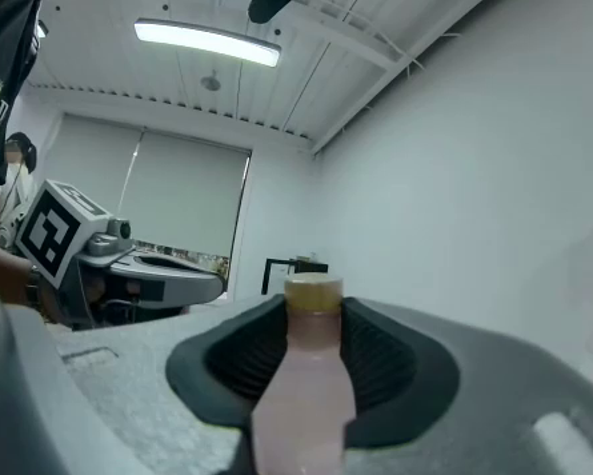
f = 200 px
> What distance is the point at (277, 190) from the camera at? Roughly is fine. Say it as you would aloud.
Three hundred six centimetres.
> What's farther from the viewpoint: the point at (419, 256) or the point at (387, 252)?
The point at (387, 252).
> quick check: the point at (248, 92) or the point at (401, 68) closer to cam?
The point at (401, 68).
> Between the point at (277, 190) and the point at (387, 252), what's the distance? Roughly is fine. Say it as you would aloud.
Two hundred four centimetres.
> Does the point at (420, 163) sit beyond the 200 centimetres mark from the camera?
No.
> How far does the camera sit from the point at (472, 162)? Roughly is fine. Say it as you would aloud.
Eighty-five centimetres.
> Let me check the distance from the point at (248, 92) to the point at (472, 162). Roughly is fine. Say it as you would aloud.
Two hundred fifty centimetres.
